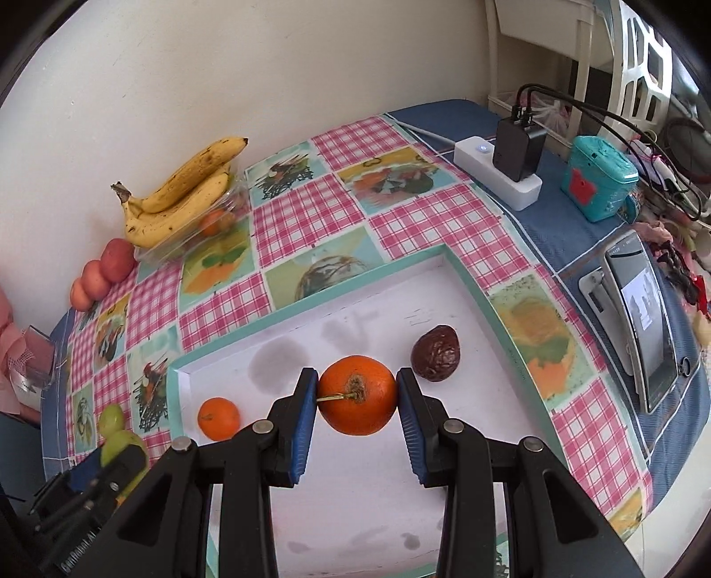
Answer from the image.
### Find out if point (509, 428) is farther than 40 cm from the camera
no

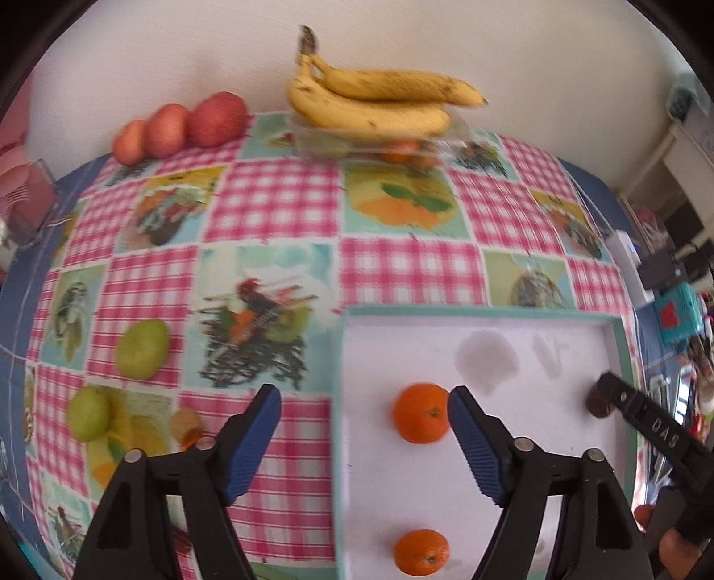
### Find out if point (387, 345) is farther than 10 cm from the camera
yes

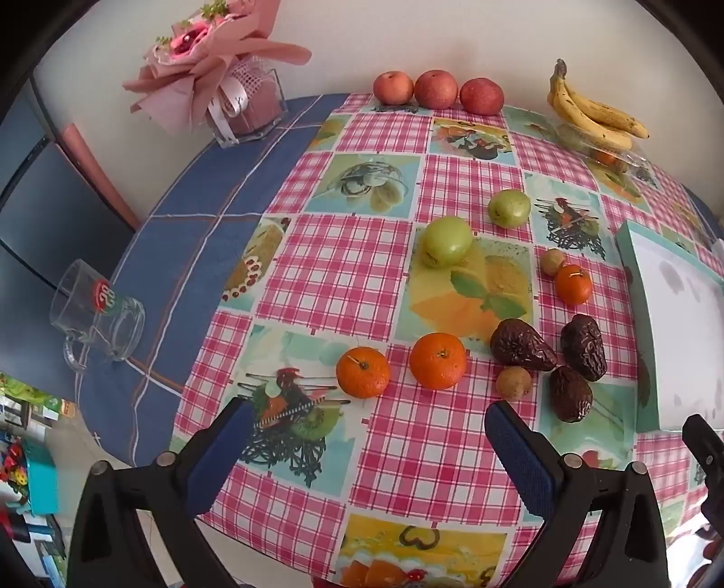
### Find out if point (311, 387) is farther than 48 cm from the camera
no

